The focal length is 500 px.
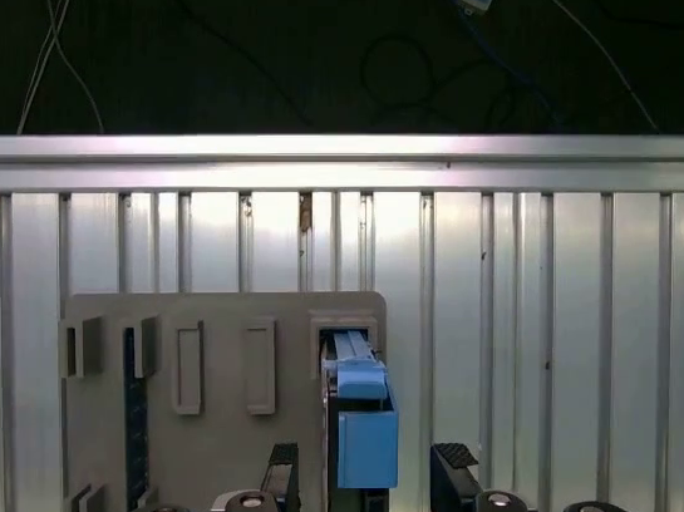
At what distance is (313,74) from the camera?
1.13 meters

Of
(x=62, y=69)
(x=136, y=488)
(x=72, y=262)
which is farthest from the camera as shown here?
(x=62, y=69)

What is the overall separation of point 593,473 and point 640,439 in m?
0.04

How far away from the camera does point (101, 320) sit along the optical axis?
307 millimetres

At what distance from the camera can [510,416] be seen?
31.9cm

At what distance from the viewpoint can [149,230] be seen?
31.7 cm

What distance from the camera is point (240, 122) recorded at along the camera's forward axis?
1131 millimetres

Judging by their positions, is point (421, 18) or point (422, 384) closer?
point (422, 384)

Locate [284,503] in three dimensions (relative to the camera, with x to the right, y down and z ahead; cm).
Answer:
(-1.4, 5.8, 11.4)

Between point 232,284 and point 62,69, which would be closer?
point 232,284

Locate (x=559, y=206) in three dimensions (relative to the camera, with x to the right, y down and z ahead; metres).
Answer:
(0.139, -0.032, 0.322)

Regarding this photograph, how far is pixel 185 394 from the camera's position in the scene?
0.983 ft

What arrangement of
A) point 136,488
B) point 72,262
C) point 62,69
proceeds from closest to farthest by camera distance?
point 136,488, point 72,262, point 62,69

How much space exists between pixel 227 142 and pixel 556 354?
251mm

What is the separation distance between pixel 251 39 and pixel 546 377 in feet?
3.41

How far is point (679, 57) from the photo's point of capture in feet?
3.75

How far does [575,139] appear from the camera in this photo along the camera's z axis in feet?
1.05

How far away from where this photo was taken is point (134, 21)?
113.1cm

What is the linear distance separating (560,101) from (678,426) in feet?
3.20

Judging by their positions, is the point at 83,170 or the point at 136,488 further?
the point at 83,170

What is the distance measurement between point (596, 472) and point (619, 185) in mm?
186

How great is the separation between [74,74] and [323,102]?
0.57 m

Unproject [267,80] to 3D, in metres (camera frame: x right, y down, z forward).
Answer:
(-0.167, -0.394, 1.130)
